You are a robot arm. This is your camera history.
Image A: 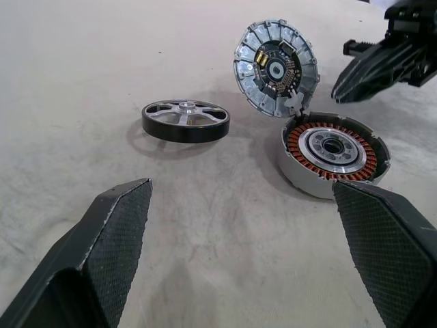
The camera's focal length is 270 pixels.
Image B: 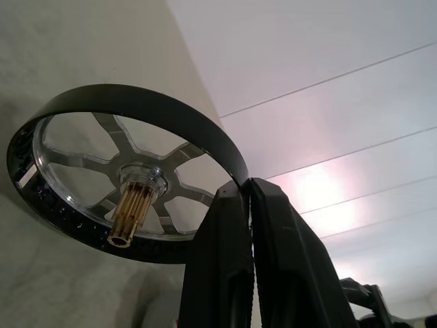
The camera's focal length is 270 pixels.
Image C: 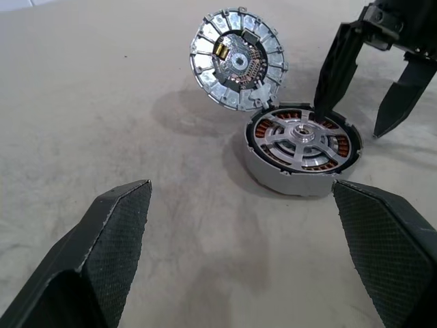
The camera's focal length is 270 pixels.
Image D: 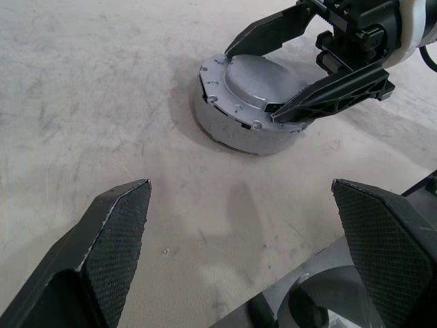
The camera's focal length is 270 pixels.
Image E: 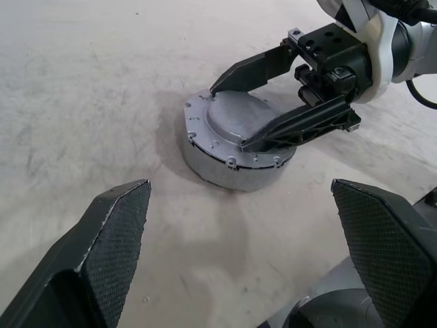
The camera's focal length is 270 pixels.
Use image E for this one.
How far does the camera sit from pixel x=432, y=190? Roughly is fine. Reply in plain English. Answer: Its depth is about 26 cm.
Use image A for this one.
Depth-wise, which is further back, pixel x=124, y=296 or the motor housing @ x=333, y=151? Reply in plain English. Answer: The motor housing @ x=333, y=151 lies farther out.
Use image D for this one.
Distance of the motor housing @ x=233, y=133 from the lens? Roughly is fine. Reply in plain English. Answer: I'd estimate 19 cm.
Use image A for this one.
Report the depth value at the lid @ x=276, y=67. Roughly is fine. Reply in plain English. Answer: Around 26 cm.
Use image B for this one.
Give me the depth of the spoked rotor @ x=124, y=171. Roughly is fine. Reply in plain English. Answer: Looks like 11 cm.
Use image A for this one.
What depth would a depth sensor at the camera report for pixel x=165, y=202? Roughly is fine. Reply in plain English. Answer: I'd say 21 cm.
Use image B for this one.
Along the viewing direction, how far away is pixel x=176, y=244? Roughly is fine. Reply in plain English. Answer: The camera is 14 cm from pixel x=176, y=244.
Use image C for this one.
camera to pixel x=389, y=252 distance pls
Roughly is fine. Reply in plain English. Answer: Estimated at 7 cm.
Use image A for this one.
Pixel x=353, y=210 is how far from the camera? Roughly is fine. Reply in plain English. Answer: Roughly 9 cm.
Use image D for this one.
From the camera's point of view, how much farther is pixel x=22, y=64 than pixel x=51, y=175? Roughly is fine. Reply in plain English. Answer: I'd say 5 cm.
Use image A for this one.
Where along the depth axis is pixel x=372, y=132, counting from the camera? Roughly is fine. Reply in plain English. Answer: Roughly 25 cm from the viewpoint.
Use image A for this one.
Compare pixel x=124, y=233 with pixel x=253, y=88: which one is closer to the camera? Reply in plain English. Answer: That would be pixel x=124, y=233.
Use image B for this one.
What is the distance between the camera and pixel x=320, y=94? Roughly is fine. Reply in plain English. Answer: Approximately 74 cm.
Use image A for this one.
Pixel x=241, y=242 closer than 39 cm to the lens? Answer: Yep.
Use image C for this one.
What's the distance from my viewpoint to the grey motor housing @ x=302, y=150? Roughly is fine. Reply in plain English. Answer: Somewhere near 21 cm.
